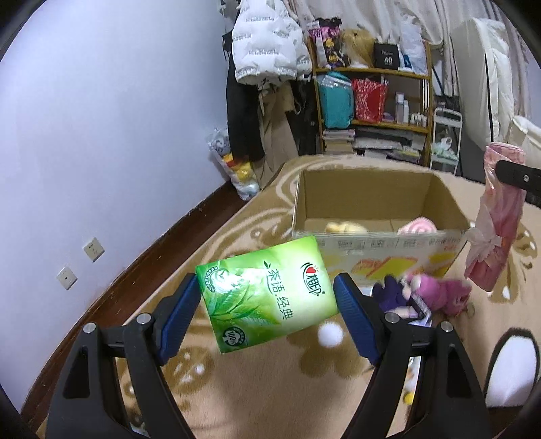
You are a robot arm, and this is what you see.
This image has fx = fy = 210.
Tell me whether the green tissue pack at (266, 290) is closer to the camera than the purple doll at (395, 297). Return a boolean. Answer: true
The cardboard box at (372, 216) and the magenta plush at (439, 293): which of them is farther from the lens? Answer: cardboard box
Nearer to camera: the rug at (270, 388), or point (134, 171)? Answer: rug at (270, 388)
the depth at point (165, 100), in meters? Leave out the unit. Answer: 0.870
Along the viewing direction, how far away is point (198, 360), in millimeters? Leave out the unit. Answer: 215
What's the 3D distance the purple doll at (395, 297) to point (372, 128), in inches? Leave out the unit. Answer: 46.4
